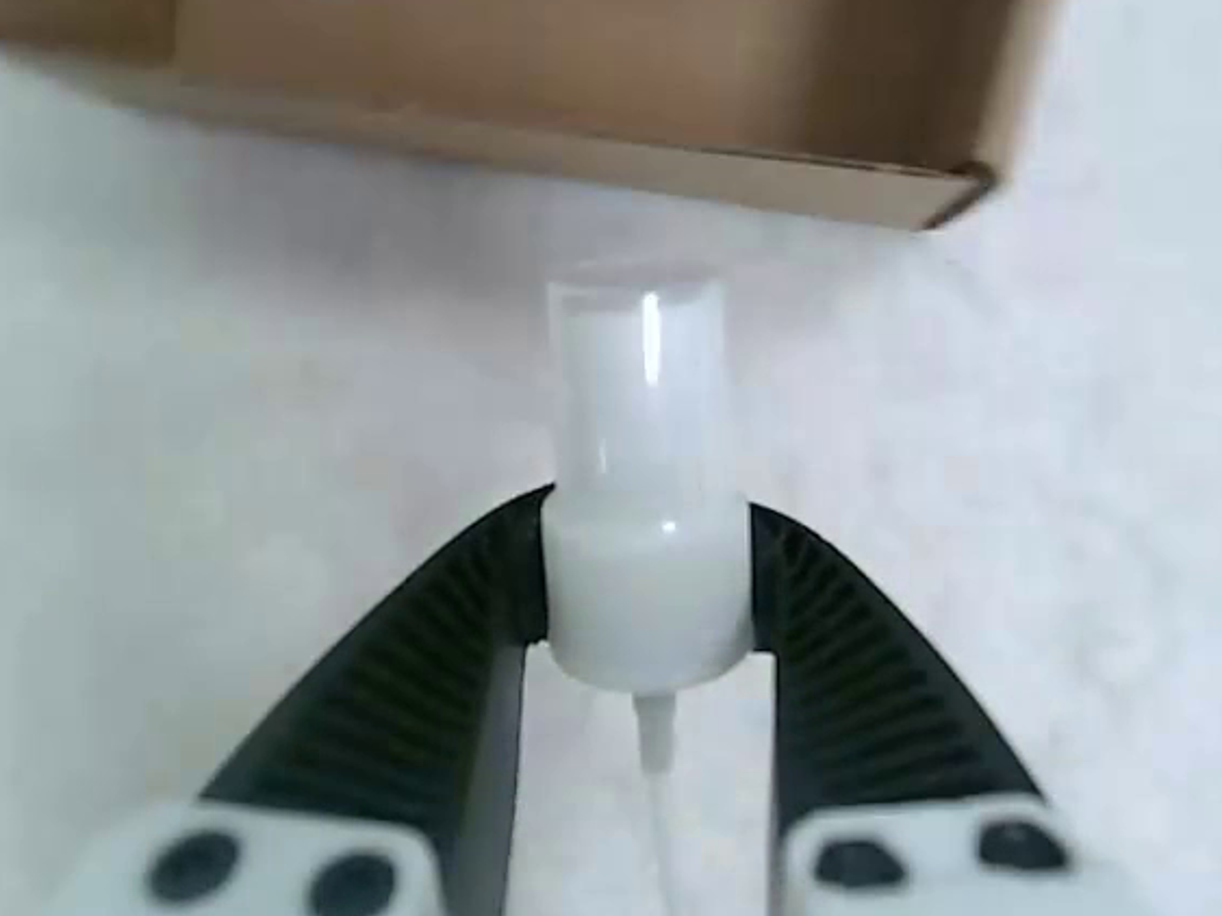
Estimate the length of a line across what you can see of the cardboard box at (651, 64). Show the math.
Physical span ≈ 16.0 cm
Edges: (40, 64), (1032, 64)
Span in pixels = 1032 - 40 = 992 px
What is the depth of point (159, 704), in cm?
20.2
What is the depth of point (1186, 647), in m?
0.186
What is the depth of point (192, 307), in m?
0.203
